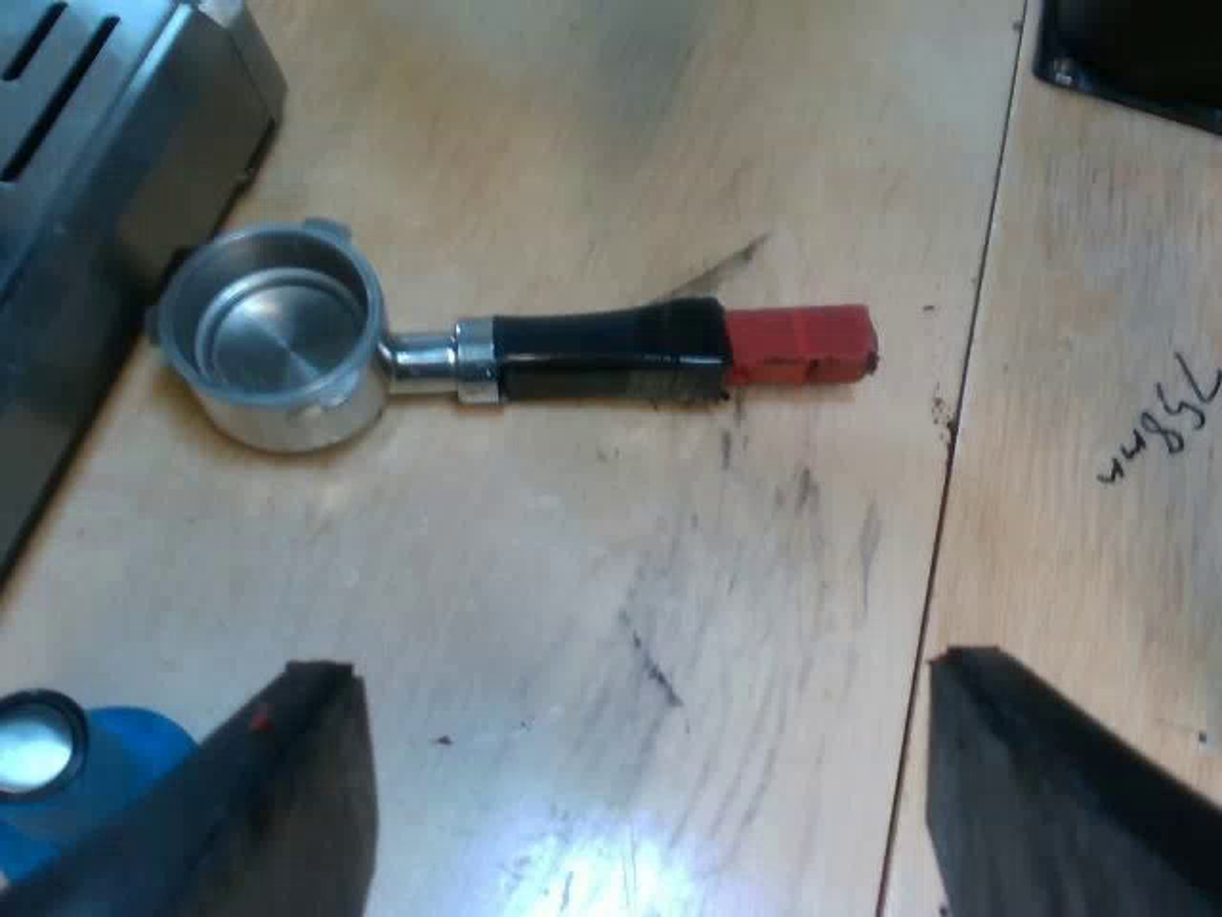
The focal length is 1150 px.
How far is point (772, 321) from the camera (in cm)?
35.7
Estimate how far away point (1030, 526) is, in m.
0.362
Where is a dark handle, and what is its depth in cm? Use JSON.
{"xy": [663, 352], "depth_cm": 34.7}
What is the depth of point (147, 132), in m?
0.327
